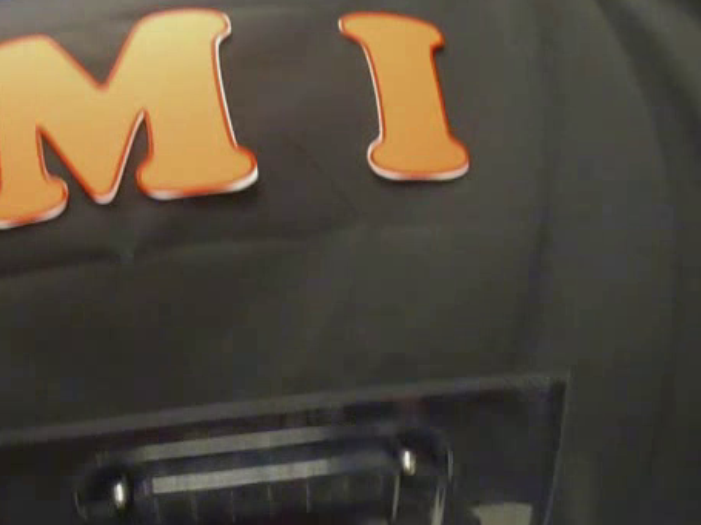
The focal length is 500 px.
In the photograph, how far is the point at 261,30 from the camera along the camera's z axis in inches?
26.35

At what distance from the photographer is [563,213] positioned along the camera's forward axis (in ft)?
2.656

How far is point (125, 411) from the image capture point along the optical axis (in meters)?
0.624

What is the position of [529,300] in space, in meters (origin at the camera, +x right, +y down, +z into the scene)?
(0.304, 0.056, 0.797)

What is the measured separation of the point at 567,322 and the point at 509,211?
24.4cm

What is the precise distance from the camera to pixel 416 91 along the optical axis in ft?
2.400

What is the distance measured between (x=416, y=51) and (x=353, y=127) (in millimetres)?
207

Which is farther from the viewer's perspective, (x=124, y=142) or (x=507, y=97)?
(x=507, y=97)

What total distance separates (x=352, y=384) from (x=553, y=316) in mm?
388

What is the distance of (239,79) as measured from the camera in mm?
660

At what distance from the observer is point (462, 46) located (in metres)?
0.762

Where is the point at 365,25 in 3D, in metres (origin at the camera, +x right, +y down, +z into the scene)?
(0.061, -0.441, 0.712)

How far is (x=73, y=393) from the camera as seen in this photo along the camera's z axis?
60.1cm

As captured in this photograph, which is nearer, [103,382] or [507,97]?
[103,382]

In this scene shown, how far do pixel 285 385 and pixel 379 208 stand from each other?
324 millimetres

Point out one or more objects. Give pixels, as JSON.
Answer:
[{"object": "lid", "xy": [507, 458]}]

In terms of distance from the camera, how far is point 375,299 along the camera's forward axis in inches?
28.38

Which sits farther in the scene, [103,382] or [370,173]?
[370,173]
